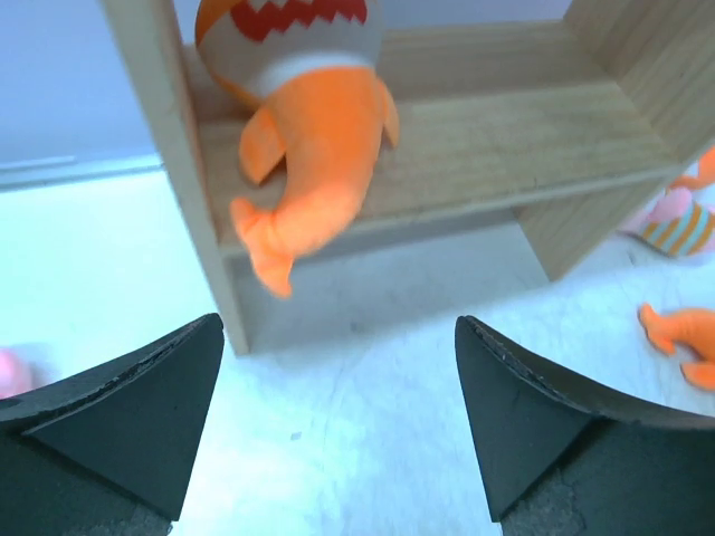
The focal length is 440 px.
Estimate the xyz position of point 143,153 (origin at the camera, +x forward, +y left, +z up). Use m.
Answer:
(0.564, 0.274, 0.155)

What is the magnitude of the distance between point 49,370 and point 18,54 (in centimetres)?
31.2

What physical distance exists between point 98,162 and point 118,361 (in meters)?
0.551

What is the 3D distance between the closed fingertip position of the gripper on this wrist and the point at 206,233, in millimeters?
139

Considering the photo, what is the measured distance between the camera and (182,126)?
0.185 metres

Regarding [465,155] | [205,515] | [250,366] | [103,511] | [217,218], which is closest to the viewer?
[103,511]

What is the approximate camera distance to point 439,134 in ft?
1.115

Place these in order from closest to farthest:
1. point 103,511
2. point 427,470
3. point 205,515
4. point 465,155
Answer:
1. point 103,511
2. point 465,155
3. point 205,515
4. point 427,470

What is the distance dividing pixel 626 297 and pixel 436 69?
0.379m

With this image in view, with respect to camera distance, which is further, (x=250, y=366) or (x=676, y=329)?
(x=676, y=329)

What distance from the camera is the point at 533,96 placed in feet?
1.233

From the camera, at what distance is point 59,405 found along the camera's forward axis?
73 mm

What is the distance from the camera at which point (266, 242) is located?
252mm

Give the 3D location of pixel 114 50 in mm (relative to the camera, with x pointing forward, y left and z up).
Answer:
(444, 246, 227)

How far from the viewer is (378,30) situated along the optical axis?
0.920 ft

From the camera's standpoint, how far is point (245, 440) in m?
0.418

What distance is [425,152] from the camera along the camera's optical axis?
1.079 ft

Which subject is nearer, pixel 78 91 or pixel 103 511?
pixel 103 511

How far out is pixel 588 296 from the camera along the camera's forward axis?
0.540 metres

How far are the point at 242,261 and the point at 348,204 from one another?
0.281 meters

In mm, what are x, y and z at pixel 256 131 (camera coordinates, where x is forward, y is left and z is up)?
(266, 60, 86)

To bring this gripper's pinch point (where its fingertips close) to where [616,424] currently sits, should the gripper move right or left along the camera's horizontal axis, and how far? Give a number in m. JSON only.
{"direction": "right", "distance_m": 0.041}

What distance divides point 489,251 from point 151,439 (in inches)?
20.11

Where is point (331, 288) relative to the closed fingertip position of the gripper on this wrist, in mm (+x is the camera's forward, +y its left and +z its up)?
(356, 22, -1)

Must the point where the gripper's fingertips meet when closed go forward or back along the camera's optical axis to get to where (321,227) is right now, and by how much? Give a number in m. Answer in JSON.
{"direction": "forward", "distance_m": 0.106}

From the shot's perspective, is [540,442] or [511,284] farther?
[511,284]

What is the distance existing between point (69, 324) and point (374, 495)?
1.158ft
